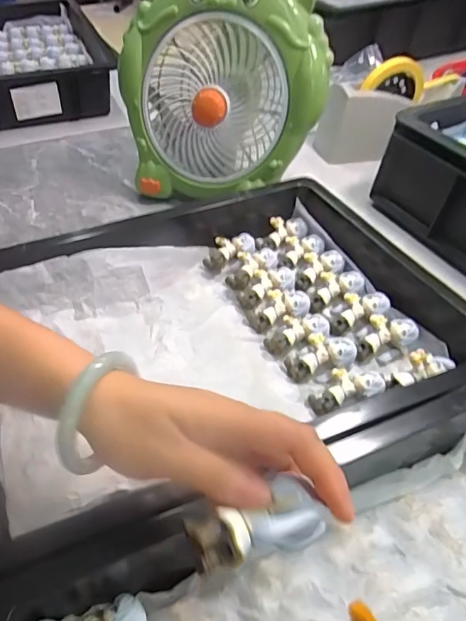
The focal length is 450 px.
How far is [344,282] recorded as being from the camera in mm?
505

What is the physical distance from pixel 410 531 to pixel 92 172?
0.655 m

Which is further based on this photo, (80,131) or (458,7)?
(458,7)

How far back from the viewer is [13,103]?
0.787m

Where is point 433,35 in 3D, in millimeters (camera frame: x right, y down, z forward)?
(382, -540, 1106)

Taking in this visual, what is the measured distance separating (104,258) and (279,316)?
0.623 ft

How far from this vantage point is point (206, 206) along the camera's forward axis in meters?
0.517

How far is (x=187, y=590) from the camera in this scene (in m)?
0.286

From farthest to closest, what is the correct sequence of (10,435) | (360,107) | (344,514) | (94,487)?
1. (360,107)
2. (10,435)
3. (94,487)
4. (344,514)

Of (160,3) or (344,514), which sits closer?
(344,514)

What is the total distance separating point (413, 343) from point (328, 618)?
0.257m

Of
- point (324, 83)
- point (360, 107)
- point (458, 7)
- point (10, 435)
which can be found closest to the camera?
point (10, 435)

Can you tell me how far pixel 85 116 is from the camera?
2.817 feet

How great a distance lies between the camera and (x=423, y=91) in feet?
2.655

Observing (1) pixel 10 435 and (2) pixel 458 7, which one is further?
(2) pixel 458 7

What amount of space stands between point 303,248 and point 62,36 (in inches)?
31.92

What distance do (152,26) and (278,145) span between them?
0.201m

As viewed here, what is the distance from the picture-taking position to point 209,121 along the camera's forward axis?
0.602 m

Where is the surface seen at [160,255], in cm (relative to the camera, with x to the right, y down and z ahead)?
(-8.6, -5.5, 50.7)

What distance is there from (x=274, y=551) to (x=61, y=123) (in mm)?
812

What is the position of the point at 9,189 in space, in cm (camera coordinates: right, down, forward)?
(-35.2, -18.2, 68.5)

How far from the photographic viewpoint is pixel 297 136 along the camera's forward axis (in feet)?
2.015

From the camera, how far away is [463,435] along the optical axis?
39.6cm
